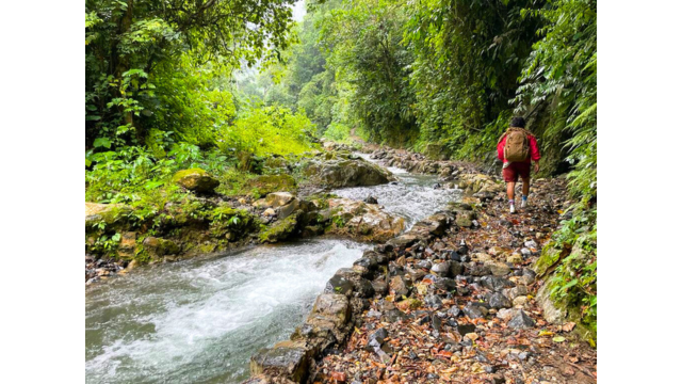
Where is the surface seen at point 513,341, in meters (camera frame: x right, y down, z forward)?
(1.20, 1.05, 2.20)

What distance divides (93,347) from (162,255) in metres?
1.92

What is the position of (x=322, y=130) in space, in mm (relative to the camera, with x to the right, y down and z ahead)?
(-2104, -6912, 35438)

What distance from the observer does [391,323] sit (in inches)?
103

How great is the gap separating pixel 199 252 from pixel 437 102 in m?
10.4

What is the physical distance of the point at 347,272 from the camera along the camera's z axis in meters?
3.41

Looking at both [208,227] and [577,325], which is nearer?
[577,325]

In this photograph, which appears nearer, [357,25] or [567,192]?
[567,192]

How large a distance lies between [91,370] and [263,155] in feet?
23.1

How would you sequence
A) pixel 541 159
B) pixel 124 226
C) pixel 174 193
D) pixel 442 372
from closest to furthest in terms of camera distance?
pixel 442 372
pixel 124 226
pixel 174 193
pixel 541 159

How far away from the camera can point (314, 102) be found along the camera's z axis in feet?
118

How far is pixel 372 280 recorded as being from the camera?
11.3 feet

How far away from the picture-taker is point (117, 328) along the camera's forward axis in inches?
118

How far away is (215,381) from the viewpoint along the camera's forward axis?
231 centimetres

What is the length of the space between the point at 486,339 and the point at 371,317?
92 centimetres

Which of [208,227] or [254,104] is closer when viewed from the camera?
[208,227]

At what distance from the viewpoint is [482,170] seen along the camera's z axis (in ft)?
34.3

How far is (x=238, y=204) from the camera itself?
251 inches

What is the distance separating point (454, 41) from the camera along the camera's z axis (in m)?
8.91

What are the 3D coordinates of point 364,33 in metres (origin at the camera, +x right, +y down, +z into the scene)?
(1.33, -8.78, 17.44)

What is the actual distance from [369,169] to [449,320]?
7594 mm

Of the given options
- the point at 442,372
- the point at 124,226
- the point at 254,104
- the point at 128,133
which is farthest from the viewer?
the point at 254,104

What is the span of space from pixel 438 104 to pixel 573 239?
1046 cm
